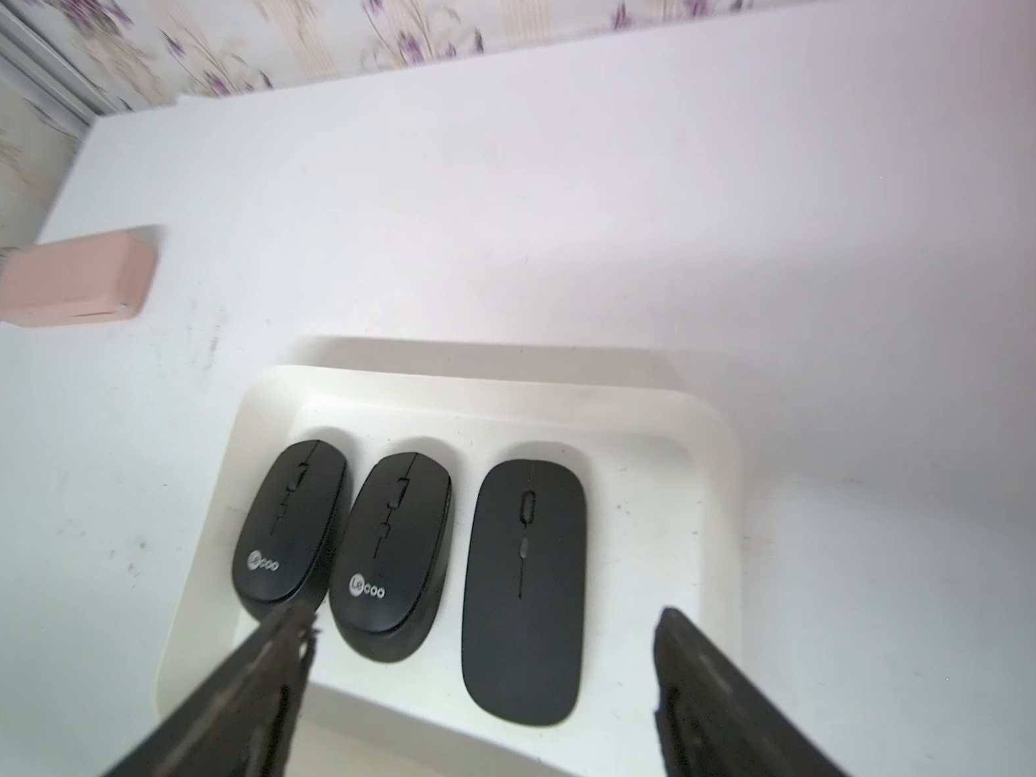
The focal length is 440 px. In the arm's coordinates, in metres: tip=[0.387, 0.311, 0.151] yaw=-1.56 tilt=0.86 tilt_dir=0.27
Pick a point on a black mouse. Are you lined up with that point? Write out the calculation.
Black mouse: pixel (527, 547)
Where the gripper would land if lowered vertically: (547, 592)
Gap right in the picture ≈ -0.009 m
Gap up in the picture ≈ 0.019 m
Picture right, in the arm's axes = (cos(yaw), sin(yaw)) = (cos(-1.56), sin(-1.56)) = (0.011, -1.000)
Picture up, in the arm's axes = (-sin(yaw), cos(yaw)) = (1.000, 0.011)
Move = gap right × picture right + gap up × picture up = -0.009 × (0.011, -1.000) + 0.019 × (1.000, 0.011) = (0.019, 0.009) m
Target = tip + move = (0.387, 0.311) + (0.019, 0.009) = (0.406, 0.320) m
Length of the move = √(0.019² + 0.009²) = 0.021 m
Lined up (within 0.02 m)? 0.021 ≥ 0.02, so no
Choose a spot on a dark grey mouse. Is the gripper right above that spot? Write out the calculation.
Dark grey mouse: pixel (285, 547)
Where the gripper would land if lowered vertically: (547, 592)
Gap right in the picture ≈ -0.141 m
Gap up in the picture ≈ 0.019 m
Picture right, in the arm's axes = (cos(yaw), sin(yaw)) = (cos(-1.56), sin(-1.56)) = (0.011, -1.000)
Picture up, in the arm's axes = (-sin(yaw), cos(yaw)) = (1.000, 0.011)
Move = gap right × picture right + gap up × picture up = -0.141 × (0.011, -1.000) + 0.019 × (1.000, 0.011) = (0.017, 0.141) m
Target = tip + move = (0.387, 0.311) + (0.017, 0.141) = (0.404, 0.452) m
Length of the move = √(0.017² + 0.141²) = 0.142 m
Lined up (within 0.02 m)? 0.142 ≥ 0.02, so no
